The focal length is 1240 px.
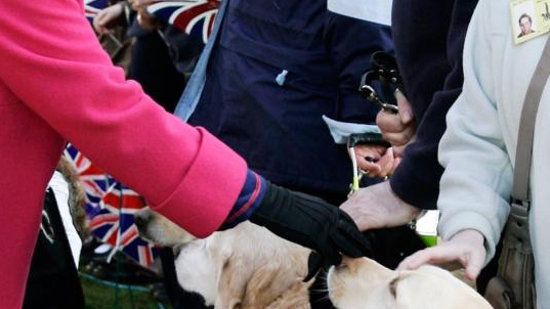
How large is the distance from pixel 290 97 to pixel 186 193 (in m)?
1.75

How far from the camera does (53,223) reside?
9.55ft

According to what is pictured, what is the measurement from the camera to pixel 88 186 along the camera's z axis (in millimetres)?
6168

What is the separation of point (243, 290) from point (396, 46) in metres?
0.90

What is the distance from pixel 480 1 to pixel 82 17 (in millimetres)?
915

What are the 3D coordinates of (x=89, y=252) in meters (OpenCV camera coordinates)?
(-1.04, 0.55, 6.91)

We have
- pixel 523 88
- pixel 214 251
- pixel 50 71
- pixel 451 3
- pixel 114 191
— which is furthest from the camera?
pixel 114 191

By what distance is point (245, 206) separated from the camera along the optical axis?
223 cm

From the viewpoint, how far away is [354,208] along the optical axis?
3080 mm

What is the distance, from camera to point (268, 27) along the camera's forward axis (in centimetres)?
395

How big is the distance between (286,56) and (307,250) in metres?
0.65

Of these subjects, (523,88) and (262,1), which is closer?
(523,88)

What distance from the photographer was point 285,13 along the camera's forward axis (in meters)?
3.91

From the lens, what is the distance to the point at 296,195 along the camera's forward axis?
7.58 feet

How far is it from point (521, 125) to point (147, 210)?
1.89m

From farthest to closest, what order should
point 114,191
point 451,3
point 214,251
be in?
point 114,191 → point 214,251 → point 451,3

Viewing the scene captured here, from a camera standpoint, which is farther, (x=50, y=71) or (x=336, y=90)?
(x=336, y=90)

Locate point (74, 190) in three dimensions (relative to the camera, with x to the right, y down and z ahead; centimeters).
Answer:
(-51, 9, 314)

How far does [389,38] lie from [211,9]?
4.54 ft

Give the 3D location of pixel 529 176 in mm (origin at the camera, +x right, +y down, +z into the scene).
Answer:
(499, 43, 2449)

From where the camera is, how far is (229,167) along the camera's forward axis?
2203mm

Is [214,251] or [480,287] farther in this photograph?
[214,251]

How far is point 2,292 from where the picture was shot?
2190 millimetres
